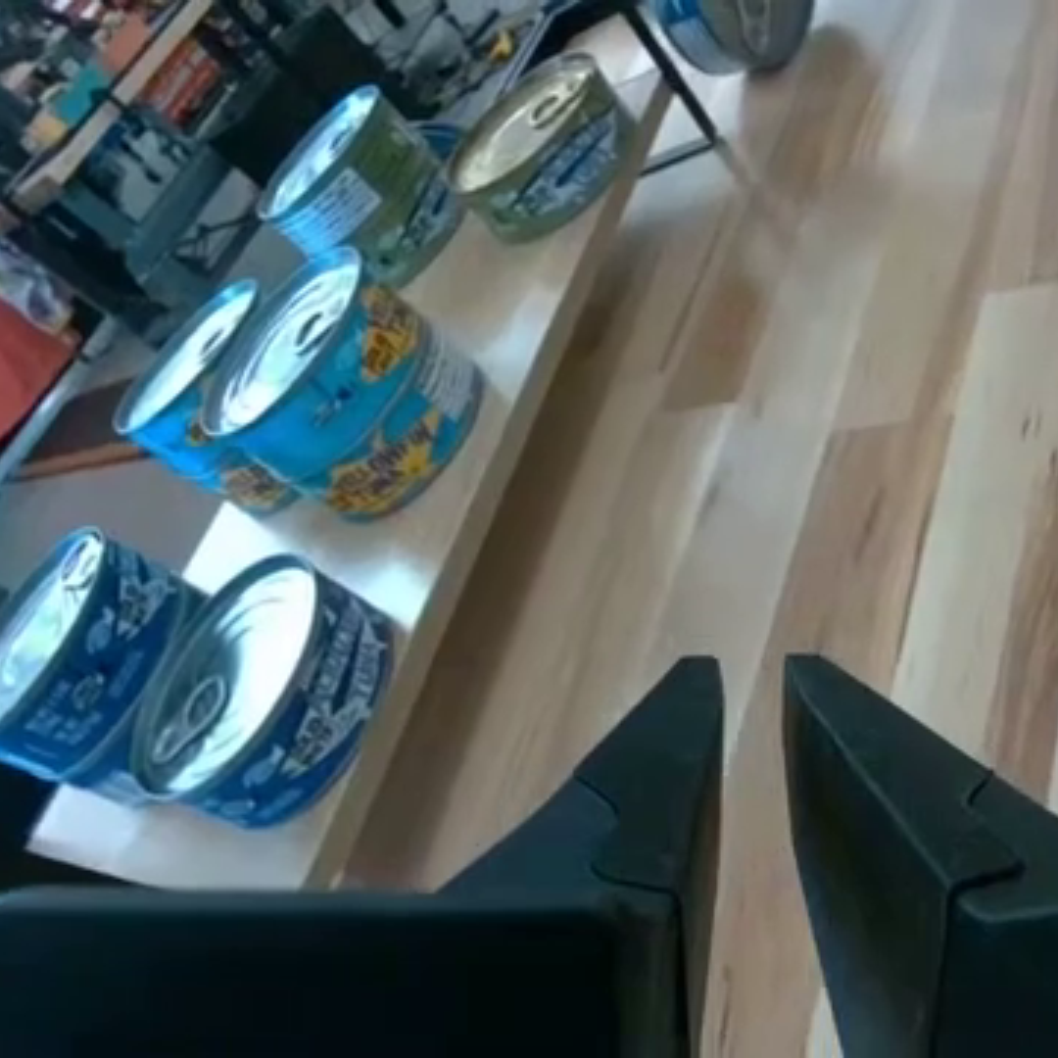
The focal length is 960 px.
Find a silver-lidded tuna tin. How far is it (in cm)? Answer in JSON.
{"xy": [265, 695], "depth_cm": 27.6}
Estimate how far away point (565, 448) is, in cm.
40.2
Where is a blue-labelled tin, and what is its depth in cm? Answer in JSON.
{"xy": [74, 648], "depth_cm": 31.4}
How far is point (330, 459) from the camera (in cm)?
33.9
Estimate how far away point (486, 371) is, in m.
0.38
